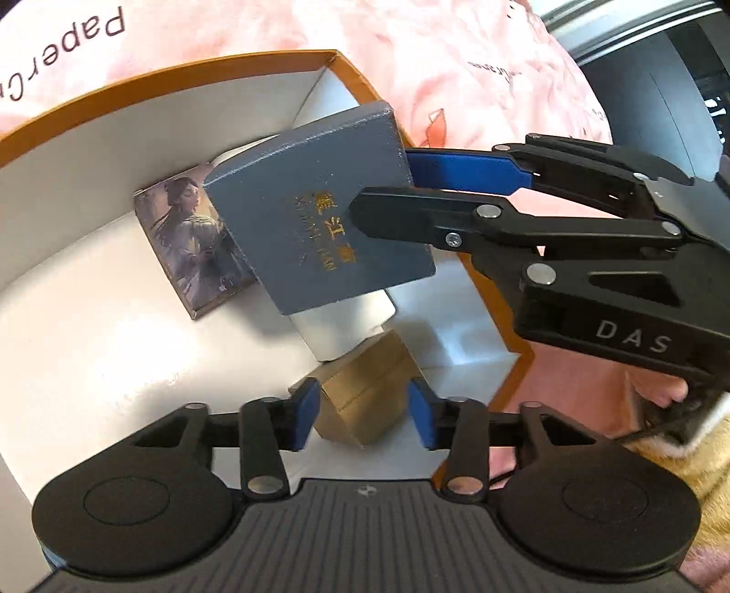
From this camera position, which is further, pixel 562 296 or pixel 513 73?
pixel 513 73

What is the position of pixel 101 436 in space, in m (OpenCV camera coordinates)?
(-0.151, 0.075, 0.138)

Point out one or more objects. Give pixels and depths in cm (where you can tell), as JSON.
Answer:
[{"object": "picture card box", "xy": [191, 241], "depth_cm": 17.4}, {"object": "orange-rimmed cardboard box", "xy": [159, 77], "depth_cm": 9.4}, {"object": "yellow plush toy", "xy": [685, 451]}, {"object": "small gold box", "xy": [365, 392]}]

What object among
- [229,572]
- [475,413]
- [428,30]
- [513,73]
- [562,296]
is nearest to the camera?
[229,572]

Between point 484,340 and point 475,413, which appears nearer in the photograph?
point 475,413

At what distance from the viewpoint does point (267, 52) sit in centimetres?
12.3

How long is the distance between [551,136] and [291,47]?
20.5cm

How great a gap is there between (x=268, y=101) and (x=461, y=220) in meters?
0.139

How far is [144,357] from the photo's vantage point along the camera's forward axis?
164 mm

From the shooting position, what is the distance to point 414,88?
235mm

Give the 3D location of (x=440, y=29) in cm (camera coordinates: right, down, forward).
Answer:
(9.4, -35.2, 32.1)

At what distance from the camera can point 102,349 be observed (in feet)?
0.493

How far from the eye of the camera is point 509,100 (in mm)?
338

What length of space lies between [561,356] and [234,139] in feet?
0.878

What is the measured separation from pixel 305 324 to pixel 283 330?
1.8 cm

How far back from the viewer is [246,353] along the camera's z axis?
0.654 ft

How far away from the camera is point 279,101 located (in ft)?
0.554

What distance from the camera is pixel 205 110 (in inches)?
5.32
